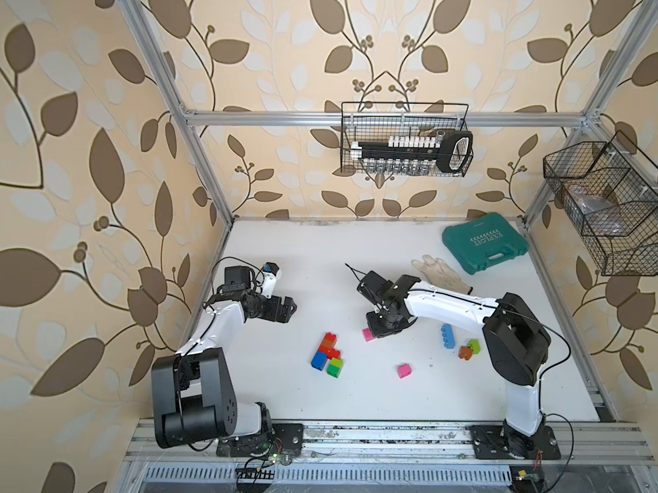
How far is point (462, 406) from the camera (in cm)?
80.3
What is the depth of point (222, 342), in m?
0.520
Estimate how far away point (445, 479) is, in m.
0.713
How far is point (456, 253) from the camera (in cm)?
107.9
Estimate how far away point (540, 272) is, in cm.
108.9
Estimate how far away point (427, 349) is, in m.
0.906
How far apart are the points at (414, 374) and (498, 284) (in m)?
0.428
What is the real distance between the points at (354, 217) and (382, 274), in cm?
55.1
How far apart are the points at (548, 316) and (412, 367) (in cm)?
46.6
